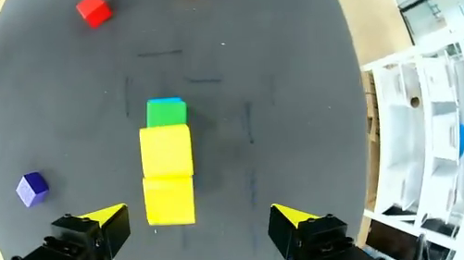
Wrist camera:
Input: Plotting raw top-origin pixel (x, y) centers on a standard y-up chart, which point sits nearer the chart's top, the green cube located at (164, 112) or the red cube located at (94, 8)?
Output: the green cube
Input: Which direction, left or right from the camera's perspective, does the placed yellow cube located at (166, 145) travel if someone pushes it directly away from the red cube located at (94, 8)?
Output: right
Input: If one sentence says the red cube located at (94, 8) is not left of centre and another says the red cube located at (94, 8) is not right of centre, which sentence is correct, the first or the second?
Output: the second
